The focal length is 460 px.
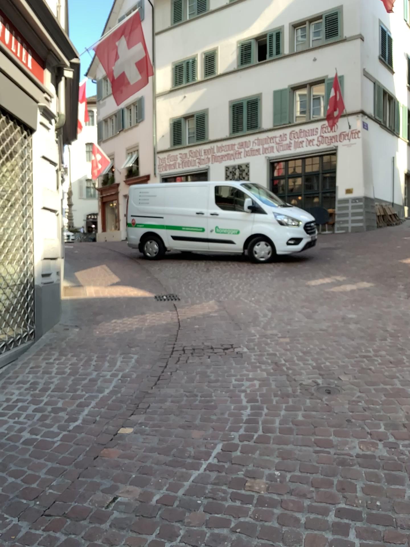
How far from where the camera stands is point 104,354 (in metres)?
4.24

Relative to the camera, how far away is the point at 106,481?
2365 mm

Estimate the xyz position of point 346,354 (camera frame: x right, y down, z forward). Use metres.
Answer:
(1.21, 0.72, 3.97)

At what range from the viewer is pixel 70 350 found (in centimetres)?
434

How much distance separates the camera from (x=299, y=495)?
212 centimetres

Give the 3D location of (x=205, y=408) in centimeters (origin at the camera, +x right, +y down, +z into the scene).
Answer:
(-1, 92, 309)

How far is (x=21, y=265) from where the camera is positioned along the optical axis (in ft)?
14.9

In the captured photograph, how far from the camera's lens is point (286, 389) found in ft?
10.9

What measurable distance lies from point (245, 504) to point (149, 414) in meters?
1.12

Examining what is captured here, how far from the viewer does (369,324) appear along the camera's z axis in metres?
4.81

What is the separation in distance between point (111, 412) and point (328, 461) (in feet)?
4.85

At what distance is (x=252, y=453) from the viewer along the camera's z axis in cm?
251

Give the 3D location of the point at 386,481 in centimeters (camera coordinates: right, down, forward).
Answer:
(86, 99, 218)

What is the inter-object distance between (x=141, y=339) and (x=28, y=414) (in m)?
1.71

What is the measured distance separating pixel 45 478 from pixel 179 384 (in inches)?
51.2

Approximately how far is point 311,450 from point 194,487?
0.68 metres

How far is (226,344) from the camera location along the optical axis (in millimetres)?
4488
